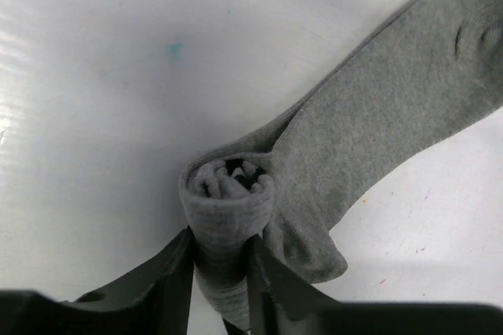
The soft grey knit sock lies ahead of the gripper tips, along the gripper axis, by 0.079 metres.
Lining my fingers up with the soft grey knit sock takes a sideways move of 0.106 metres right.
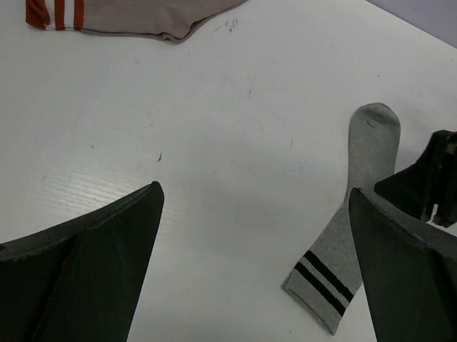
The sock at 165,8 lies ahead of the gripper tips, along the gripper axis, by 0.324 metres.
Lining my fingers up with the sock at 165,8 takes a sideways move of 0.129 metres left.
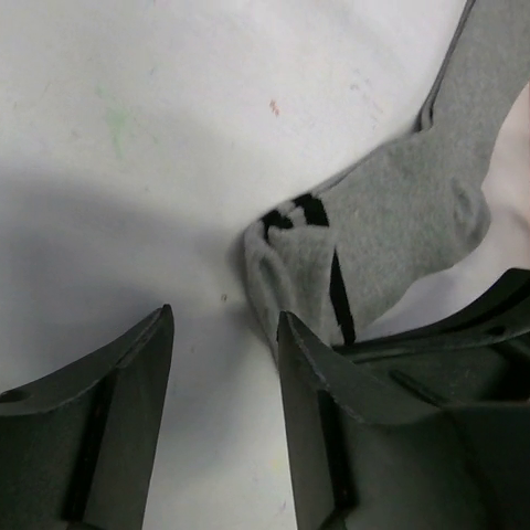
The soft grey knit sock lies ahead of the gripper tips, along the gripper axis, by 0.058 metres.
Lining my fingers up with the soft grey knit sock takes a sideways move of 0.065 metres right.
